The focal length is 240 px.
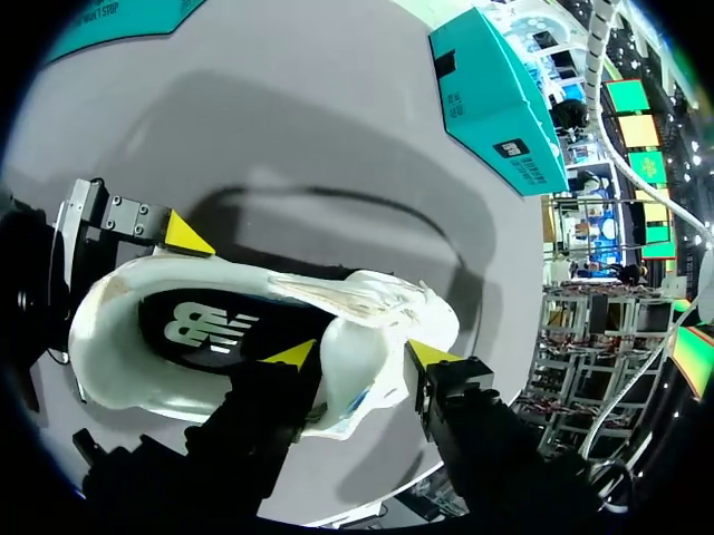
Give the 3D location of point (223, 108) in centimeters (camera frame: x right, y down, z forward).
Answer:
(-11.8, -12.7, 14.7)

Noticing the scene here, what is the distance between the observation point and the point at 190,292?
0.110 metres

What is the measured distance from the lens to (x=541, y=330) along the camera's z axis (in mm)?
1716

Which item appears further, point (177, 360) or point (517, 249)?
point (517, 249)

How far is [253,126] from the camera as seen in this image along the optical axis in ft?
0.537

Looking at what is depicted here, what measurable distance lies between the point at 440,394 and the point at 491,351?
16.50 inches

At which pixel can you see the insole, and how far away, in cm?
(212, 329), 11.8 cm

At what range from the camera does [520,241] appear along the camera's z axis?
1.577 feet

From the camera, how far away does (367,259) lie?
22.8 centimetres

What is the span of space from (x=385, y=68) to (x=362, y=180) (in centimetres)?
18.9

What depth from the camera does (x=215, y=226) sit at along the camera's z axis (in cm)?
15.2

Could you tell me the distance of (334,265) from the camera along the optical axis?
20.7 centimetres

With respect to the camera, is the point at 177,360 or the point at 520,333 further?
the point at 520,333

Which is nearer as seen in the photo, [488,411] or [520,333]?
[488,411]

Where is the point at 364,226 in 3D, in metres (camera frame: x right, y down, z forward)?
(0.002, -0.029, 0.225)

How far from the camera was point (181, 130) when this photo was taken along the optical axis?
12.8 centimetres

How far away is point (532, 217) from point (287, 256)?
688 mm

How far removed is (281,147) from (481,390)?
21.3cm
